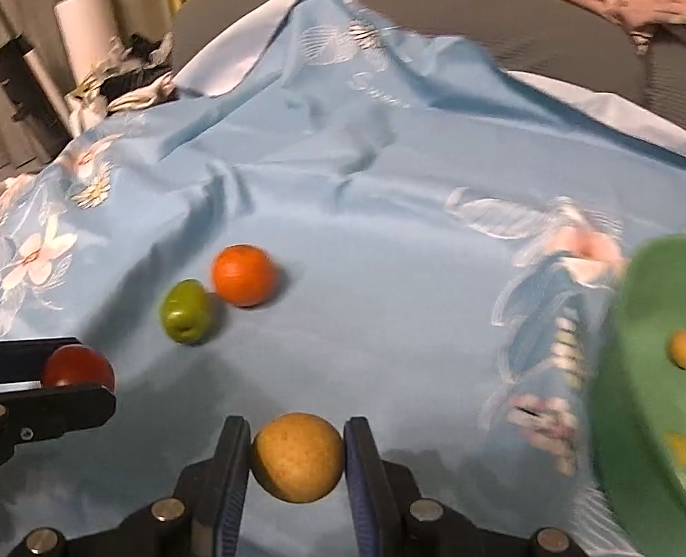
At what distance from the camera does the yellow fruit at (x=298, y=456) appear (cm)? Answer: Roughly 10 cm
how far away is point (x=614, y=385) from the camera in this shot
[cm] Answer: Roughly 15 cm
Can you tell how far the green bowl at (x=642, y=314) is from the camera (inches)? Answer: Roughly 9 in
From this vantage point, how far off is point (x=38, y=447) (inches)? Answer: Roughly 7 in
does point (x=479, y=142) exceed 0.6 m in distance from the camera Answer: No
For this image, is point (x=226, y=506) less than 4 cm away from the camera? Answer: No
